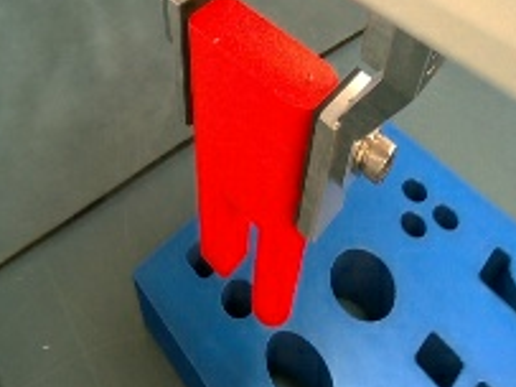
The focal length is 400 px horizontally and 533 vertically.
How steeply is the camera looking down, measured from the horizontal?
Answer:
about 46°
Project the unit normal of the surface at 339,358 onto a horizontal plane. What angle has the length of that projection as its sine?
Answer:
about 1°
